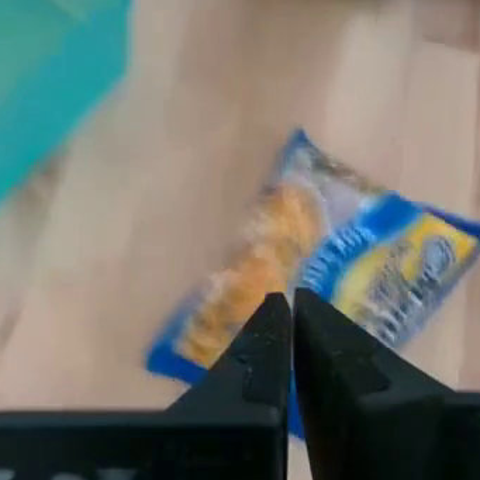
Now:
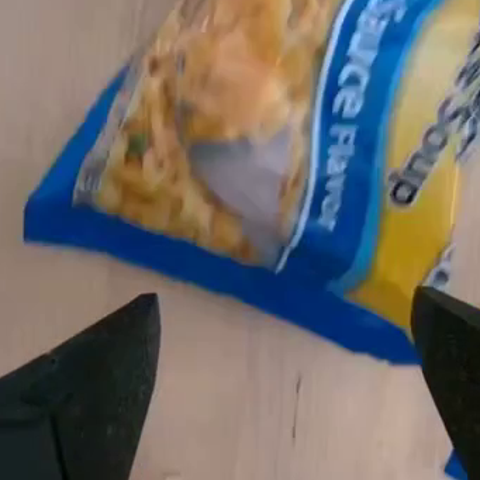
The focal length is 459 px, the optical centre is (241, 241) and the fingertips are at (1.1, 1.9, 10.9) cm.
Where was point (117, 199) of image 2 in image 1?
[192, 353]
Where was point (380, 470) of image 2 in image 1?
out of view
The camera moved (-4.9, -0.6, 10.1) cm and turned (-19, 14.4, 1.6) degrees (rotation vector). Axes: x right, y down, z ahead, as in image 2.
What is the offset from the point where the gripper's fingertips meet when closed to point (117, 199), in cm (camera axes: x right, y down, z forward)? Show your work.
Match in image 1: (192, 353)
Lens distortion: small
Corrected for the turn = (192, 353) rotated by (19, -14.4, -1.6) degrees = (73, 203)
Disparity in x = 73 - 117 = -44 px
Pixels from centre = 73 - 241 = -168 px
Depth = (focal length * move right - pixels from centre * move ahead) / disparity = (459 * (-4.9) - (-168) * 10.1) / (-44) = (-2249.1 - (-1696.8)) / (-44) = -552.3 / (-44) = 12.6 cm
Right of the camera = (x - centre x) * depth / focal length = (117 - 241) * 12.6 / 459 = -3.4 cm
Down from the camera = (y - centre y) * depth / focal length = (199 - 241) * 12.6 / 459 = -1.2 cm
From the fingertips = (right, down, depth) - fingertips = (-3.4, -1.2, 12.6) - (1.1, 1.9, 10.9) = (-4.5, -3.1, 1.7) cm
Would closing now pinch that exact spot? no
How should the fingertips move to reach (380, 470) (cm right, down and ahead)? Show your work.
Match in image 1: out of view, so can't triangulate
Estimated depth: about 17.0 cm
Right of the camera = (x - centre x) * depth / focal length = (380 - 241) * 17.0 / 459 = 5.1 cm
Down from the camera = (y - centre y) * depth / focal length = (470 - 241) * 17.0 / 459 = 8.5 cm
From the fingertips = (right, down, depth) - fingertips = (5.1, 8.5, 17.0) - (1.1, 1.9, 10.9) = (4.0, 6.6, 6.1) cm
Would closing now pinch that exact spot? no
